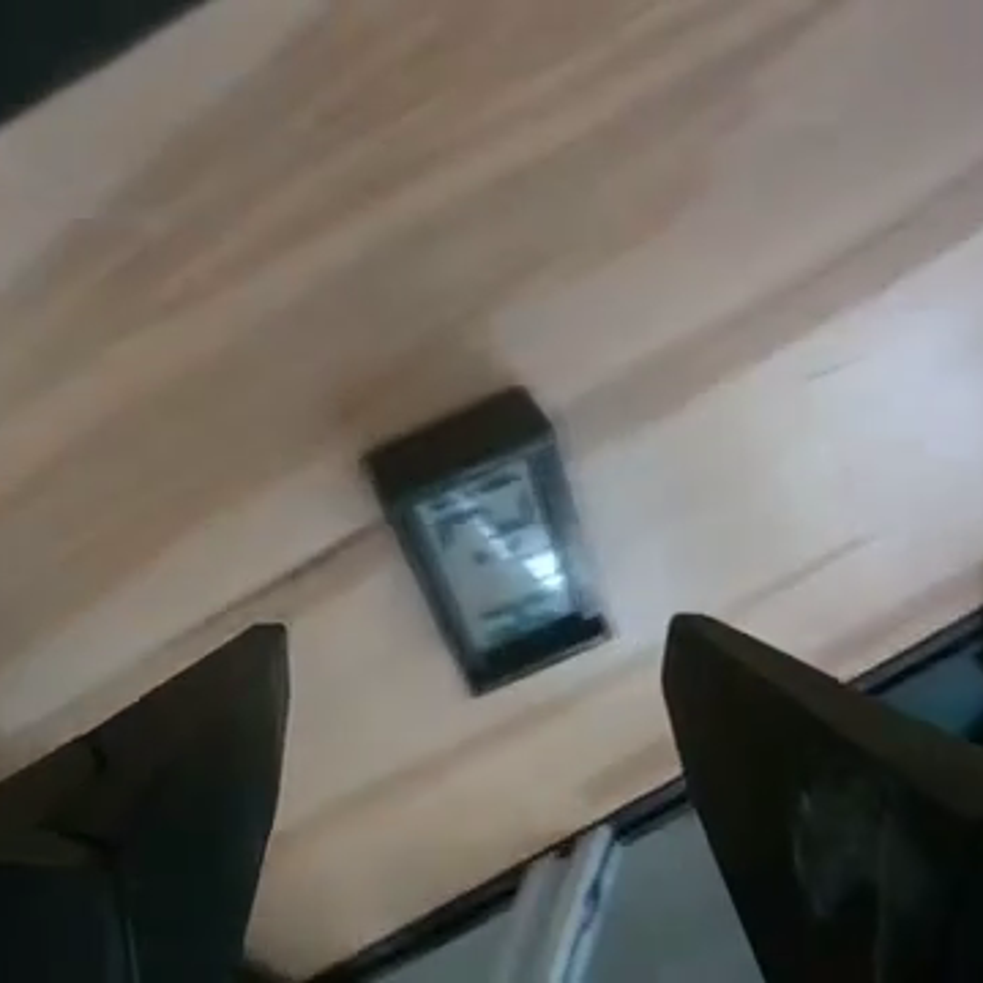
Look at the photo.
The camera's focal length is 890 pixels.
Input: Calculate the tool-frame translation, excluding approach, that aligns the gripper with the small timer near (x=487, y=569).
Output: Move the gripper 0.007 meters right and 0.023 meters down.
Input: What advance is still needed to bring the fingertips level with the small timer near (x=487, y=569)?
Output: 0.076 meters along the approach axis.
